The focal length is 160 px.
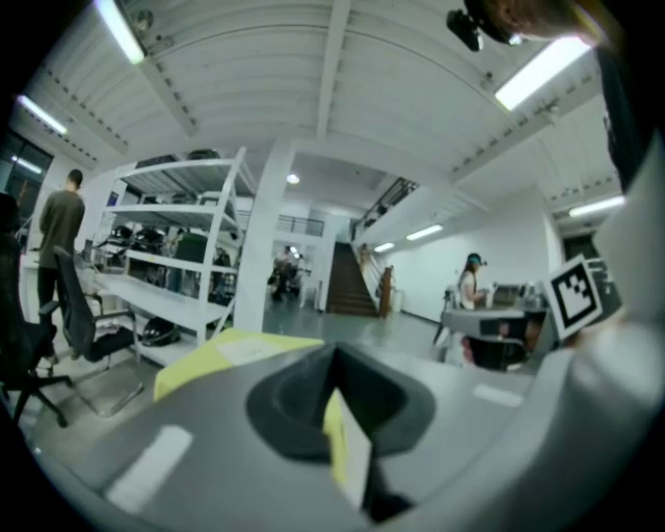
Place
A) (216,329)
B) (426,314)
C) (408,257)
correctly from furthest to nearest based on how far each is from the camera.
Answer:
(408,257) → (426,314) → (216,329)

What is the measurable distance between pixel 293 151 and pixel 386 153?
3.873 feet

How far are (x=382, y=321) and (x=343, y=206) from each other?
235.61 inches

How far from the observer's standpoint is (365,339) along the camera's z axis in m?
2.318

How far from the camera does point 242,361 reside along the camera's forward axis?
54.8cm

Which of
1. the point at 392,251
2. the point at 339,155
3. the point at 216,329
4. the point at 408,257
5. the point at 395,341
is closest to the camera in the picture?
the point at 216,329

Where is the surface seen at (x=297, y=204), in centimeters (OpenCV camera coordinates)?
(-177.9, -305.1, 714.3)

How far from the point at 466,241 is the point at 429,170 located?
6.537ft

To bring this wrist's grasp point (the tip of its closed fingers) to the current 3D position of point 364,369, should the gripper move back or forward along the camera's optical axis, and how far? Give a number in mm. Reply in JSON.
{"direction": "back", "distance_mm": 34}

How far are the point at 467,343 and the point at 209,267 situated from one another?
1281 mm

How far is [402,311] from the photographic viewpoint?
15.615 feet

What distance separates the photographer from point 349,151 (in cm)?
165.3

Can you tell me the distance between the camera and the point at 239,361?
53.9cm

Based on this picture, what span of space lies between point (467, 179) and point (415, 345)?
2604 mm

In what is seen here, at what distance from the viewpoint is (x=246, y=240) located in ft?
4.491

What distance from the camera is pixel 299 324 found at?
2.623m

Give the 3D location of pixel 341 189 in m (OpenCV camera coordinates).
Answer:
(0.325, -3.717, 7.017)

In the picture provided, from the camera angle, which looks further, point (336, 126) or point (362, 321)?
point (362, 321)

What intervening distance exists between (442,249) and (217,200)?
4.464m

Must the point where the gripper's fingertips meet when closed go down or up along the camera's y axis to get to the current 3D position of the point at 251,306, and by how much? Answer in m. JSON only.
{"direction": "down", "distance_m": 0.314}

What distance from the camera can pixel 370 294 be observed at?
14.393ft

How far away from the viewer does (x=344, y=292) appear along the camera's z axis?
4.270 metres

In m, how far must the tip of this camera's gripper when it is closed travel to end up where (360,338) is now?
2.506

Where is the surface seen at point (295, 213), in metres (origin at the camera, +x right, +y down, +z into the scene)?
(-1.875, -2.593, 7.195)

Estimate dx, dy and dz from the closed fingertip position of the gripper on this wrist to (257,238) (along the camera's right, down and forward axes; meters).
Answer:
(-0.749, -0.329, 1.286)

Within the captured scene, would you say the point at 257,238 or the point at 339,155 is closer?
the point at 257,238

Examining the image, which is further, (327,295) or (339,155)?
(327,295)
